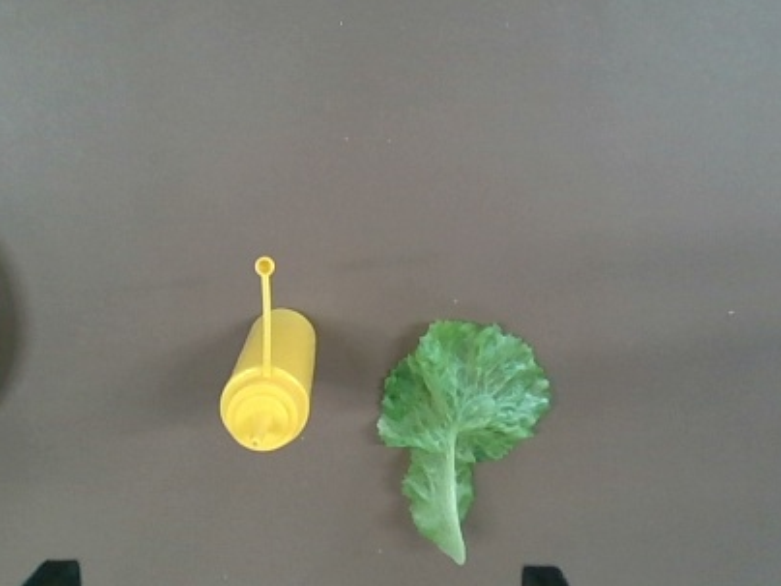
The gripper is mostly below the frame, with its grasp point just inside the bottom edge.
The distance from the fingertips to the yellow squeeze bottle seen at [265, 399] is 0.226 metres.
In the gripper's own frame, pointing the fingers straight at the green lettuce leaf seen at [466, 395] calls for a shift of 0.091 metres right and 0.043 metres down.
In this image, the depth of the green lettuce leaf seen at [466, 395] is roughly 0.531 metres.
